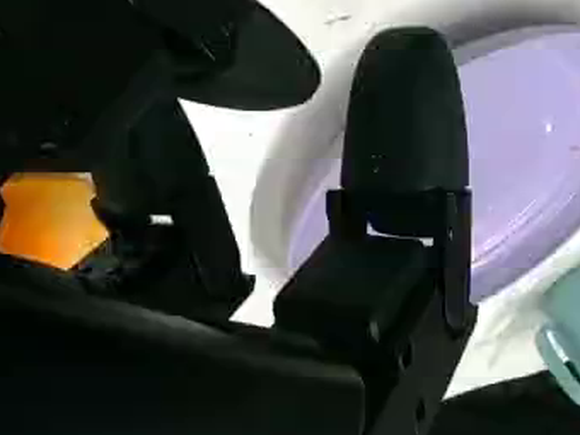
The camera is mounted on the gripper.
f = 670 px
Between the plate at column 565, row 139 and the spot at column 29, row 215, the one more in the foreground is the spot at column 29, row 215.
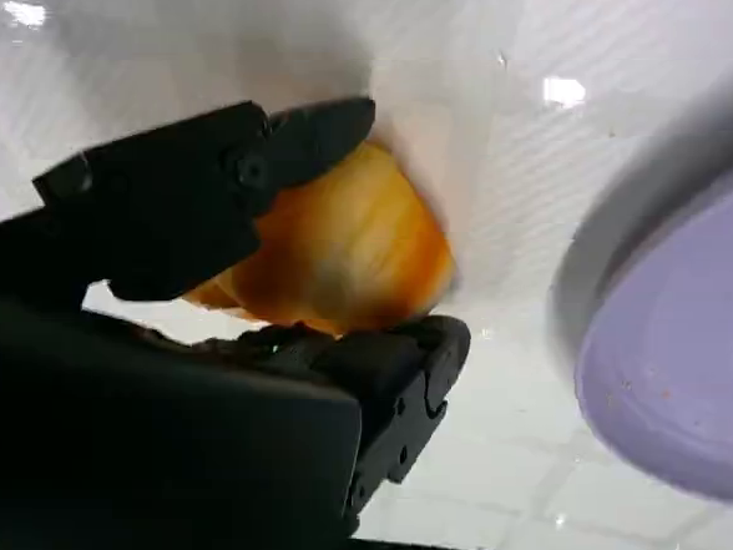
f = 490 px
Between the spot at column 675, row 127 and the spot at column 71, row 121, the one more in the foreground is the spot at column 675, row 127.
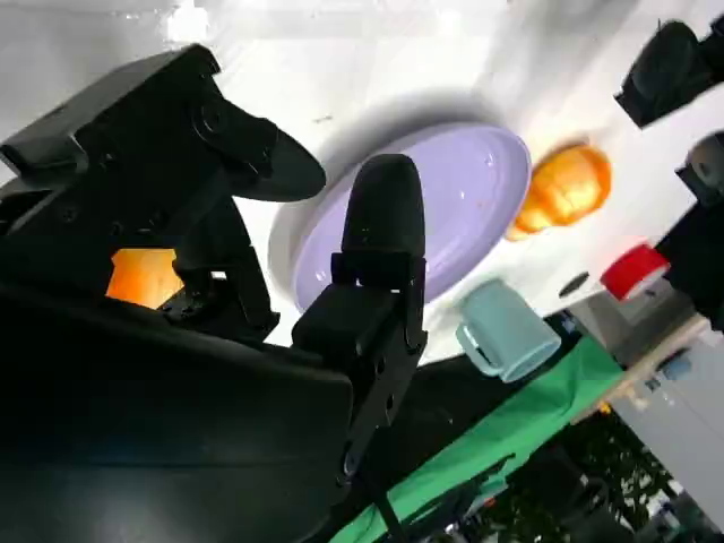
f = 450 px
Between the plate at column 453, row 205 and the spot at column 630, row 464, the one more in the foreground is the plate at column 453, row 205.
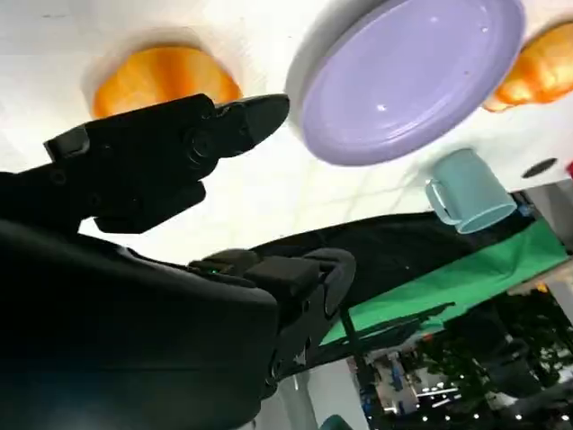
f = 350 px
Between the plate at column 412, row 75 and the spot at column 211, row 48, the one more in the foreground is the spot at column 211, row 48.
